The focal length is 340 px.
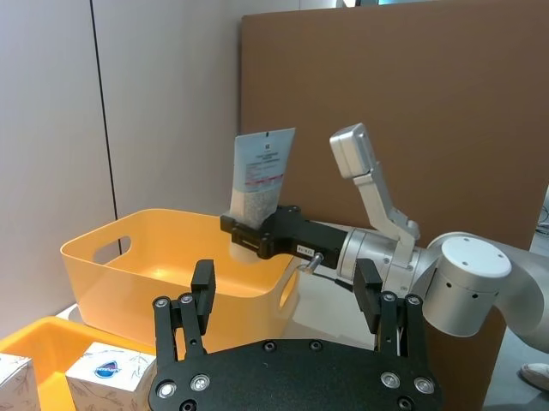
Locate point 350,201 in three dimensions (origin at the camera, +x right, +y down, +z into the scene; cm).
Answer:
(19.8, -1.4, 87.5)

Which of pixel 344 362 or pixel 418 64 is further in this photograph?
pixel 418 64

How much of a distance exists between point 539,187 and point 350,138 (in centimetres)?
62.4

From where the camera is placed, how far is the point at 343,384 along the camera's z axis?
0.121m

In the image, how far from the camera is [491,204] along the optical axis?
0.739 meters

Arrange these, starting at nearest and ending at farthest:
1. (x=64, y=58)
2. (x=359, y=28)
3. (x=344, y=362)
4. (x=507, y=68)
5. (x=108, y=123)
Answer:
(x=344, y=362), (x=64, y=58), (x=108, y=123), (x=507, y=68), (x=359, y=28)

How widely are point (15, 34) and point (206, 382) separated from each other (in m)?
0.466

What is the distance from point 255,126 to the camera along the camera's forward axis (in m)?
0.923

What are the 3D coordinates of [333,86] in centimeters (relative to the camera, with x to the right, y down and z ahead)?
(14.2, -29.1, 80.6)

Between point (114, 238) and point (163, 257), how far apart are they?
109 millimetres

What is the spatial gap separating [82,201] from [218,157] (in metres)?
0.409

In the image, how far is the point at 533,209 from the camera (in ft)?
2.315

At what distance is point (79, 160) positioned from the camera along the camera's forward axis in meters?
0.494

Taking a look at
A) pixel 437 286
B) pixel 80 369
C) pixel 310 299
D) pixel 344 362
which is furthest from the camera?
pixel 310 299

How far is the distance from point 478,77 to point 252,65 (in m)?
0.520

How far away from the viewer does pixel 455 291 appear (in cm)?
30.7

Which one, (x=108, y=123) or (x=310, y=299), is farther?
(x=310, y=299)

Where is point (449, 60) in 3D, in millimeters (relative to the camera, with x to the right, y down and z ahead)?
(366, -305, 694)

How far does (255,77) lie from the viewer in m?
0.880

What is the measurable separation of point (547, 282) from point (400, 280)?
126 millimetres

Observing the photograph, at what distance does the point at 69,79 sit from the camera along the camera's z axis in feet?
1.509

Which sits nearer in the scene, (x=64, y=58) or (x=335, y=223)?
(x=64, y=58)

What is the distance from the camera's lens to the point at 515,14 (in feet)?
2.068
